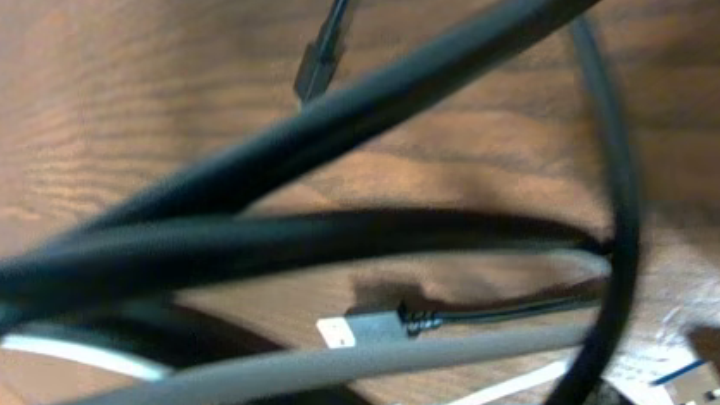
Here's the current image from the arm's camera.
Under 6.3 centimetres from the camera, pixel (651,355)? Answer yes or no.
No.

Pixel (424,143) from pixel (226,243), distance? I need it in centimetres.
10.6

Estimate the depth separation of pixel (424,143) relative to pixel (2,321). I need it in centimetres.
10.6

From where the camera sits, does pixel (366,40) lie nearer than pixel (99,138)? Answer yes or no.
Yes.

